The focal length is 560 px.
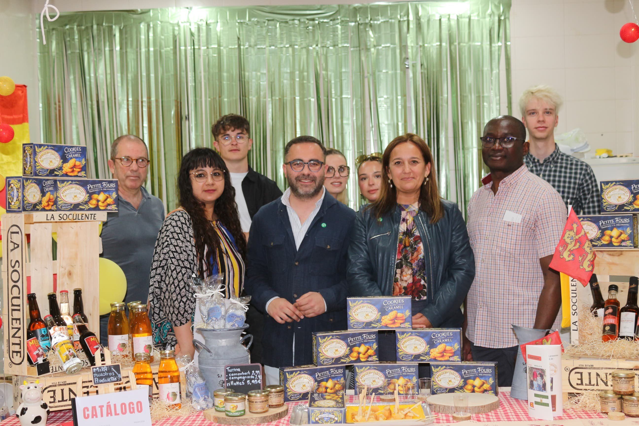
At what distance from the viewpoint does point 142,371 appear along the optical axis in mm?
2059

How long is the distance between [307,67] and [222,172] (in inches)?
99.5

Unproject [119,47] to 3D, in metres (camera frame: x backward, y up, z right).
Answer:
(-5.16, 1.52, -1.83)

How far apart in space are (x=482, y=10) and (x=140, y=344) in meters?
4.21

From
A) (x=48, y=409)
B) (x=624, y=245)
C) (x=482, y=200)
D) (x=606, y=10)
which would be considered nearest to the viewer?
(x=48, y=409)

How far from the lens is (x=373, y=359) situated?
7.15 ft

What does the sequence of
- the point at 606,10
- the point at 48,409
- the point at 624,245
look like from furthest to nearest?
1. the point at 606,10
2. the point at 624,245
3. the point at 48,409

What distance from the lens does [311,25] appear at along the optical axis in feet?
16.6

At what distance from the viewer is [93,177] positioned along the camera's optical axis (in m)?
5.30

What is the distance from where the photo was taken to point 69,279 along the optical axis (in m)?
2.36

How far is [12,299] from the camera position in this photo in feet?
7.16

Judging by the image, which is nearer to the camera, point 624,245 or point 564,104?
point 624,245

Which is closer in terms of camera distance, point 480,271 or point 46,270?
point 46,270

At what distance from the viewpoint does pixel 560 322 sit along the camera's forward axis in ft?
9.09

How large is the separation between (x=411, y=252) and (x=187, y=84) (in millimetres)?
3293

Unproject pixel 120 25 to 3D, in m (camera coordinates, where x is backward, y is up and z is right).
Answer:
(-5.15, 1.72, -1.83)

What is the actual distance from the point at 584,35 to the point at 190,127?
3.63 metres

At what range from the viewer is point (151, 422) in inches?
75.6

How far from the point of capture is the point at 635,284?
2.20 metres

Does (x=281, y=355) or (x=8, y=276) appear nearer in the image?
(x=8, y=276)

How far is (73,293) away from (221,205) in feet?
2.77

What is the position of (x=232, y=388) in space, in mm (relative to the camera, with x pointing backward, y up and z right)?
(-2027, -634, -314)

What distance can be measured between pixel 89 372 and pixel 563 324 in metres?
1.78
